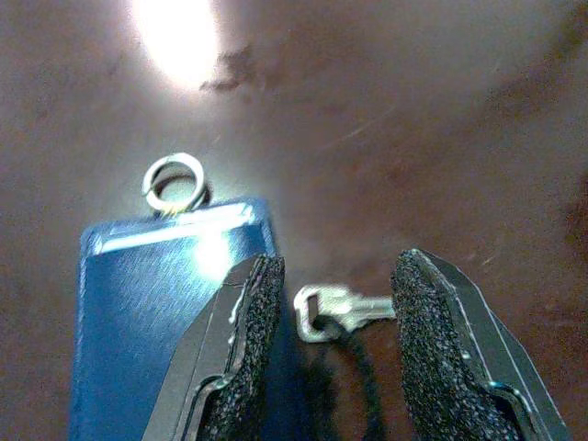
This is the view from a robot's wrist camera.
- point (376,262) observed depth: 0.133 metres
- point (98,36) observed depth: 0.194 metres
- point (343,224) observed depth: 0.141 metres
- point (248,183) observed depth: 0.149 metres
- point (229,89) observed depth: 0.175 metres
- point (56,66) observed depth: 0.183 metres
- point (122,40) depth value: 0.192 metres
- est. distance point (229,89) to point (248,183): 0.054 metres
